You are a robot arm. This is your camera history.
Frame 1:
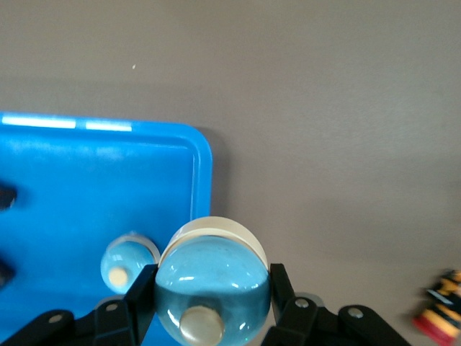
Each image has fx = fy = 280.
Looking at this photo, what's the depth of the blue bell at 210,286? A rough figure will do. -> 12 cm
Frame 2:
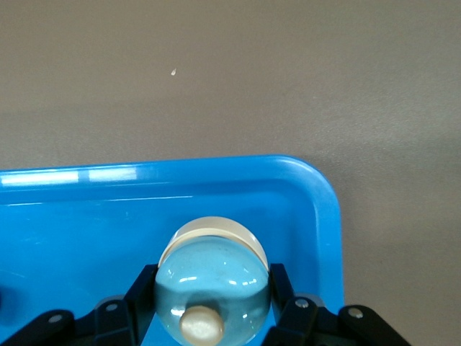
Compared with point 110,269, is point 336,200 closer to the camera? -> yes
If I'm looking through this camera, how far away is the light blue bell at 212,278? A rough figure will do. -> 12 cm
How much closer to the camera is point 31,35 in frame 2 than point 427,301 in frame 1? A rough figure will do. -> 11 cm
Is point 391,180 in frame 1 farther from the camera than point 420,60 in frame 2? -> yes
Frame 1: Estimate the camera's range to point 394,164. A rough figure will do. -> 30 cm
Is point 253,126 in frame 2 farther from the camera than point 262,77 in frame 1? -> no
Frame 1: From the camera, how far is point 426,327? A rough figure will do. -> 29 cm
